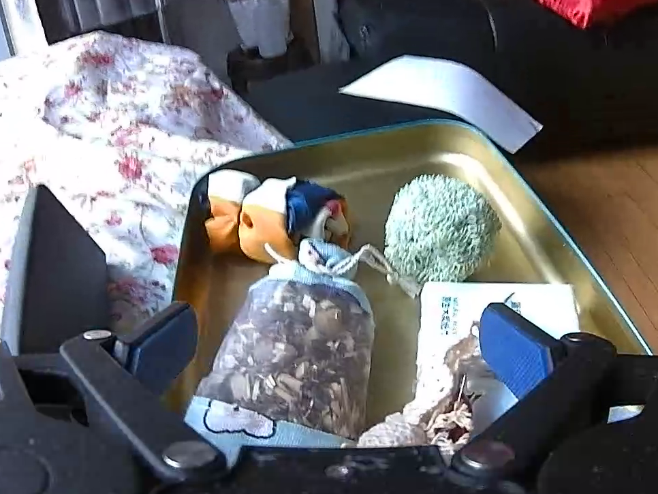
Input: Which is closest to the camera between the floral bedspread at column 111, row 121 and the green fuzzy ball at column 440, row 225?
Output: The green fuzzy ball is closer to the camera.
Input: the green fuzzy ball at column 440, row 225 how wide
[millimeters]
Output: Around 55 millimeters, I'd say.
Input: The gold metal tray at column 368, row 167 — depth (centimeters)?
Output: Roughly 35.5 centimeters from the viewpoint.
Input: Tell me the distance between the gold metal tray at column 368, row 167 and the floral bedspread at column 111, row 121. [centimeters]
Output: 27.1 centimeters
